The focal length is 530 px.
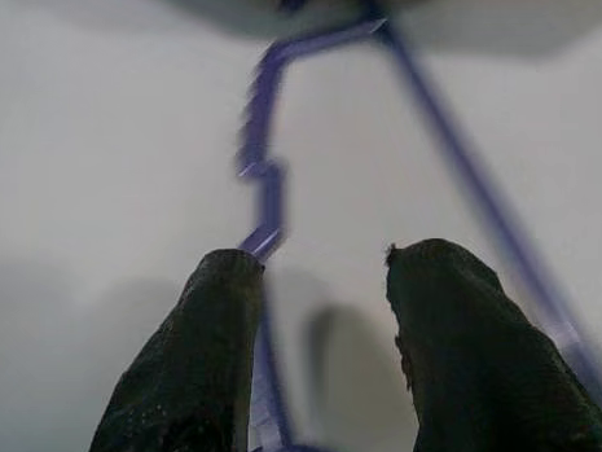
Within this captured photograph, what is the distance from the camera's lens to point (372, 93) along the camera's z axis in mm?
156

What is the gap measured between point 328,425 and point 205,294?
1.99 inches

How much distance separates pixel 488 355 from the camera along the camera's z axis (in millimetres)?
67

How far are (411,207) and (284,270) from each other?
37 mm

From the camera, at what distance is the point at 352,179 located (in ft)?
0.472

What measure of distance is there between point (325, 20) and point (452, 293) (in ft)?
0.396

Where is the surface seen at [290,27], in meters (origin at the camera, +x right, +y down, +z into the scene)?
(-0.004, -0.065, 0.169)

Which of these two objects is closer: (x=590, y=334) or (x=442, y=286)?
(x=442, y=286)

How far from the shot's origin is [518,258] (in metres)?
0.131

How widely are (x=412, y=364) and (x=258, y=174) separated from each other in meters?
0.075

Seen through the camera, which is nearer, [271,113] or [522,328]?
[522,328]

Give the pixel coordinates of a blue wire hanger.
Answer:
(470, 165)

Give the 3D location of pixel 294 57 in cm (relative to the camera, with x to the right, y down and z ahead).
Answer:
(-0.2, -5.4, 16.4)

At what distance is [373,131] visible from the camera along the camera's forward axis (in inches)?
5.92

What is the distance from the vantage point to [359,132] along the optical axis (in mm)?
151

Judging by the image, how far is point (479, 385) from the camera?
0.231ft

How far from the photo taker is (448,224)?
13.6 cm
